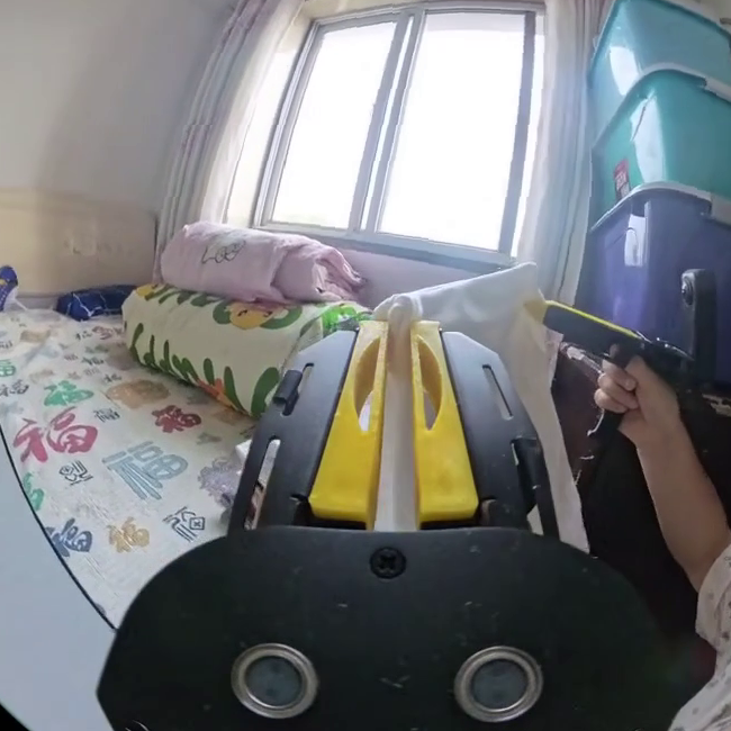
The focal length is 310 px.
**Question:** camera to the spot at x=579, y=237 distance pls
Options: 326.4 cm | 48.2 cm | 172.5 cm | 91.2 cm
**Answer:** 91.2 cm

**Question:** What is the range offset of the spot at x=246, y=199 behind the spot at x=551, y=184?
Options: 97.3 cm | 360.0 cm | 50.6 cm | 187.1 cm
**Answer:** 97.3 cm

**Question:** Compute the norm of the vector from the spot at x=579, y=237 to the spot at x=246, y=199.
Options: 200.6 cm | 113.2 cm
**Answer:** 200.6 cm

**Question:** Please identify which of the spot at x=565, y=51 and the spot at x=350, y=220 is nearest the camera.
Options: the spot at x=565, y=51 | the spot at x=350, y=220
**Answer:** the spot at x=565, y=51

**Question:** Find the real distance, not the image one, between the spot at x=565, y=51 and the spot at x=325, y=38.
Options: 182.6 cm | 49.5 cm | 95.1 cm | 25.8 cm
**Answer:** 182.6 cm

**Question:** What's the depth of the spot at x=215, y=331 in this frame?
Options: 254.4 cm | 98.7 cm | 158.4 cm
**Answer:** 98.7 cm

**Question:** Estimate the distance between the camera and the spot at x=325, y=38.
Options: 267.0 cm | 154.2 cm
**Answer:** 154.2 cm

